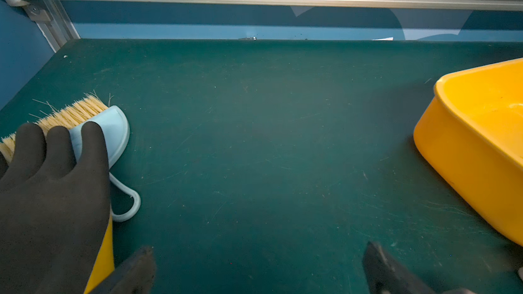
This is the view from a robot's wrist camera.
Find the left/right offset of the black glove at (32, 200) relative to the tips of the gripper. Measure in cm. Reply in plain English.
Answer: To line the gripper up with the black glove at (32, 200), it needs to move 15.0 cm to the left.
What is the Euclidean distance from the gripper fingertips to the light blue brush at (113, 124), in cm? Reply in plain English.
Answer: Distance from the fingertips to the light blue brush at (113, 124): 18.8 cm.
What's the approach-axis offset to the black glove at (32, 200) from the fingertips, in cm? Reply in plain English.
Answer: Ignoring sideways offset, the black glove at (32, 200) is ahead of the fingertips along the gripper's axis by 4.0 cm.
